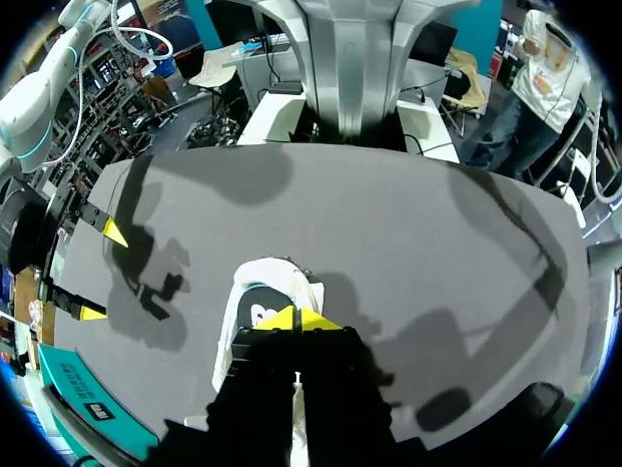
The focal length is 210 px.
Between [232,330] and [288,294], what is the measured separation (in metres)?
0.068

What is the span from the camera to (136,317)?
10.35 inches

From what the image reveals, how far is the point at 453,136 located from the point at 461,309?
1825 mm

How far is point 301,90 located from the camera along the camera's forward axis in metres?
0.834

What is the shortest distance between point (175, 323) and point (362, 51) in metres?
0.705

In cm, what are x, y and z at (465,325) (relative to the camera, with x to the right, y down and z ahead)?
(21.7, 12.9, 21.9)

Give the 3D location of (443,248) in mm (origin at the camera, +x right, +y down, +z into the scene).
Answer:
(195, 22, 269)

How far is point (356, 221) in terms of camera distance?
0.985ft

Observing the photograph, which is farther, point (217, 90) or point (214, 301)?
point (217, 90)

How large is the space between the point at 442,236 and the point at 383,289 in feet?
0.413

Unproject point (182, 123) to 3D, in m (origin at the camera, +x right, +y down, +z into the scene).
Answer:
(-1.388, -1.190, 1.770)

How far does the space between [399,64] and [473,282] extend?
60.8cm

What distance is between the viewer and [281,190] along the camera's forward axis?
33.5 centimetres

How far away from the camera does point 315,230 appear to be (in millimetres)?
301

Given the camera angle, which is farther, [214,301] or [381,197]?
[381,197]

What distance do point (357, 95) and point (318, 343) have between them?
641 millimetres

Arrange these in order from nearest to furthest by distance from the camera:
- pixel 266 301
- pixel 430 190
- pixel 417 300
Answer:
pixel 266 301 < pixel 417 300 < pixel 430 190

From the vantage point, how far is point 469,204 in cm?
29.1

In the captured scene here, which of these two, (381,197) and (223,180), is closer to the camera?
(381,197)

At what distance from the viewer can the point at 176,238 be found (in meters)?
0.320

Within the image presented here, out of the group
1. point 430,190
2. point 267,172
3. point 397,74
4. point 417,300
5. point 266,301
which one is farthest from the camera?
point 397,74

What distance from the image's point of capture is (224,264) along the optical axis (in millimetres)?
293

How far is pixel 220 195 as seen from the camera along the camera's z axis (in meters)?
0.345
